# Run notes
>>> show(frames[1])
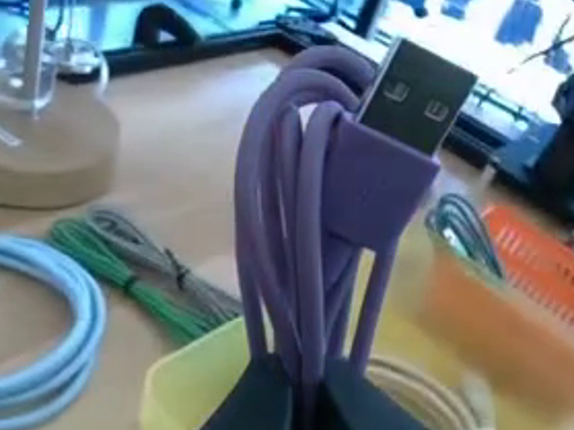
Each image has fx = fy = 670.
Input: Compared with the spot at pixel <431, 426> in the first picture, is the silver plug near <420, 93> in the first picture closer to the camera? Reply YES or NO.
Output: YES
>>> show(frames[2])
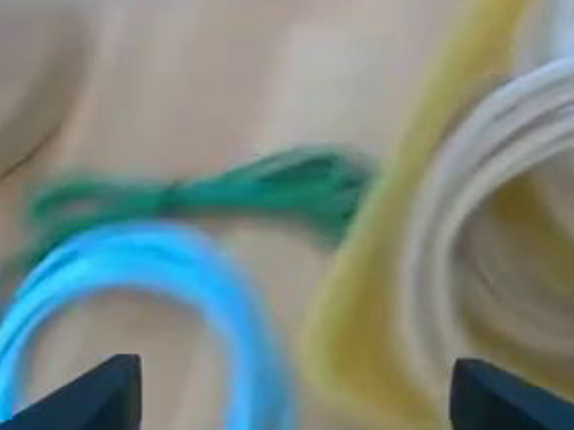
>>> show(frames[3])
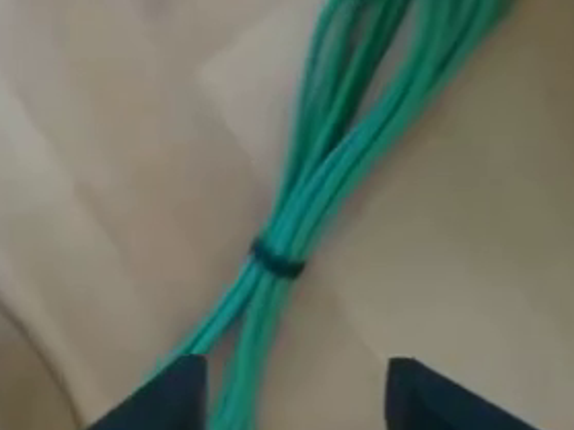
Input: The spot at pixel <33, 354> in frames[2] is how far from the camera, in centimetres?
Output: About 28.6 cm
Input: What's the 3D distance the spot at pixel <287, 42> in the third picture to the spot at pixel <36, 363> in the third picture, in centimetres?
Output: About 12.4 cm
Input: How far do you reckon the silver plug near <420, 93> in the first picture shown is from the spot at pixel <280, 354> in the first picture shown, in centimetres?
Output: About 4.5 cm
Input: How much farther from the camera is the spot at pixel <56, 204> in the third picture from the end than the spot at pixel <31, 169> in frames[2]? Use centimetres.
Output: 14.6 cm
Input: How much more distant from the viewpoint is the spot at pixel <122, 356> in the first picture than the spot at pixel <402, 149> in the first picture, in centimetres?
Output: About 27.4 cm
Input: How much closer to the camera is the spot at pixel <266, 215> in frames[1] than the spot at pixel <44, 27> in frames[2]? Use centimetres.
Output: 20.3 cm
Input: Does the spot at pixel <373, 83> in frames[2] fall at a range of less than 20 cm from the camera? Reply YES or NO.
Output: NO
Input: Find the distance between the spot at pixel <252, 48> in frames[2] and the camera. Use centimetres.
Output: About 32.7 cm
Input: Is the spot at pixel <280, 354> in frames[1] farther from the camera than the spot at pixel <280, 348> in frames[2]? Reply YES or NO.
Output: NO
